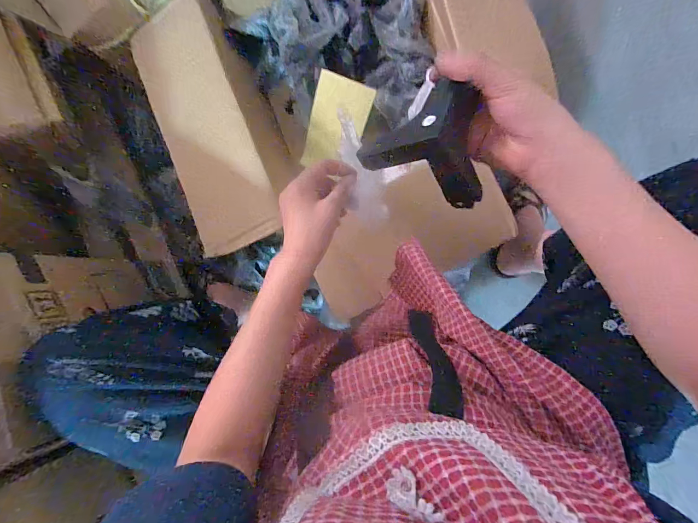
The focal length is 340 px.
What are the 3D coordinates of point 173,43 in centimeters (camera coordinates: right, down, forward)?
(-35.1, -43.5, 68.7)

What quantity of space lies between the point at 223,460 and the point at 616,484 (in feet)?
1.044

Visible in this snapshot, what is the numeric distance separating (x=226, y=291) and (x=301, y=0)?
63.4 cm

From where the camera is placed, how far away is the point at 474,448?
24.0 centimetres

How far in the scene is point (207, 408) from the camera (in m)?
0.344

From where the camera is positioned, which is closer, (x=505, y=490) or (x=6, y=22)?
(x=505, y=490)

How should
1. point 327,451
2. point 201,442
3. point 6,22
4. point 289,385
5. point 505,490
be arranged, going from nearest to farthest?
point 505,490 → point 327,451 → point 201,442 → point 289,385 → point 6,22

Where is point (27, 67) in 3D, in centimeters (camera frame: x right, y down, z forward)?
(-59.2, -35.7, 63.2)

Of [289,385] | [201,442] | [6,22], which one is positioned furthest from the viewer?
[6,22]

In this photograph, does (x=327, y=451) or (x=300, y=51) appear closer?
(x=327, y=451)

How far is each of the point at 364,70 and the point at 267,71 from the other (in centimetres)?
23.5

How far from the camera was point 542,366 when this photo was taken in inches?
13.30

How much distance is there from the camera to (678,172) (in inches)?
14.64

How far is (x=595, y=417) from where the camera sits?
301 mm

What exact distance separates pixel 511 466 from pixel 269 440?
0.246 m

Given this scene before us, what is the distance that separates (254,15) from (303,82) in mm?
180

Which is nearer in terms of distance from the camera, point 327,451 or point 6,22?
point 327,451

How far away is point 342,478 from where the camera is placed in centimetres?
27.3

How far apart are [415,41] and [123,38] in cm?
59.3

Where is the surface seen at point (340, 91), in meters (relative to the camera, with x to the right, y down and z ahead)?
(-0.018, -0.367, 0.744)

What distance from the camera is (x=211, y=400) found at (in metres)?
0.347

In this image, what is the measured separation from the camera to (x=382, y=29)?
2.272ft

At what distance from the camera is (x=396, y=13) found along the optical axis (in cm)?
68.7
